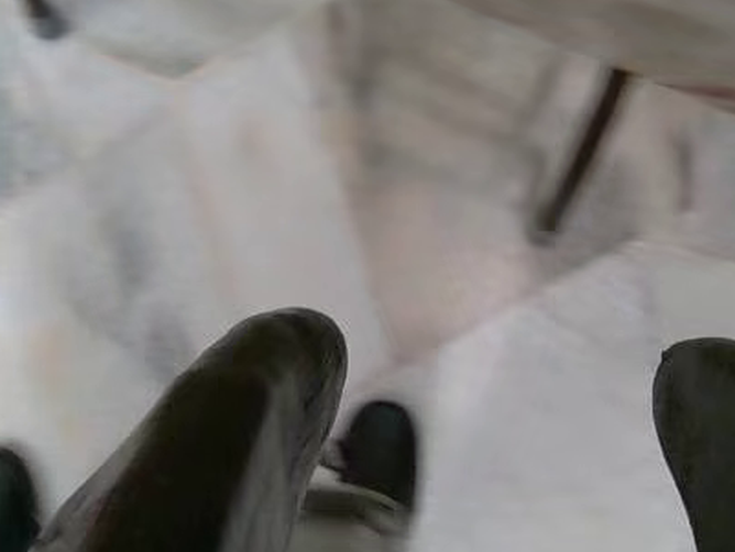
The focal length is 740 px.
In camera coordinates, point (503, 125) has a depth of 638 mm.
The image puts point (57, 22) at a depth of 672 mm.
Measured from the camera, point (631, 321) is 620 mm away.
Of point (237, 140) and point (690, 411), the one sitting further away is point (237, 140).
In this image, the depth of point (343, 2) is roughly 656 mm.
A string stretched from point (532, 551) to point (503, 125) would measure 369 mm.
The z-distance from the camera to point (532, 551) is 615 mm.
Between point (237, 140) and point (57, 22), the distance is 184 mm.
